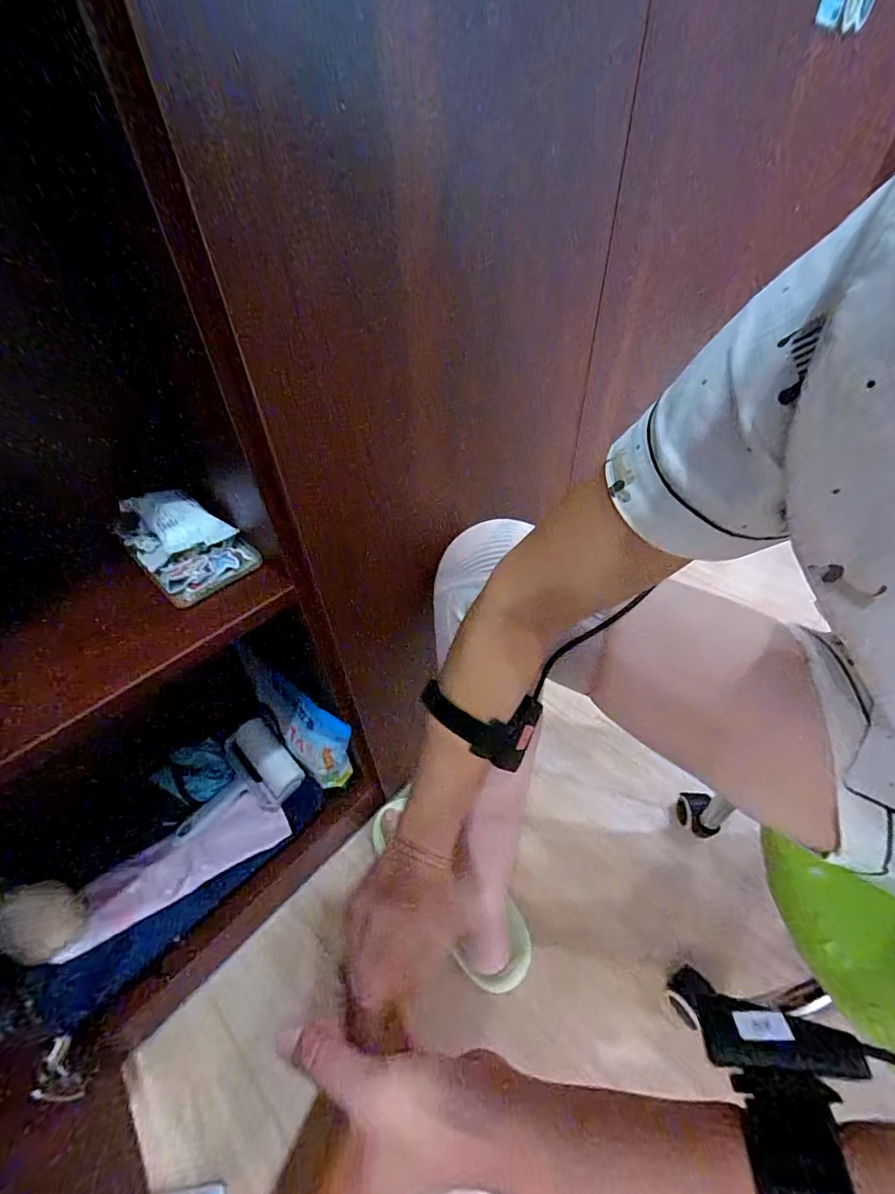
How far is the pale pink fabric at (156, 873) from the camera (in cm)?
55.6
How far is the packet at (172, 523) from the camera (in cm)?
39.4
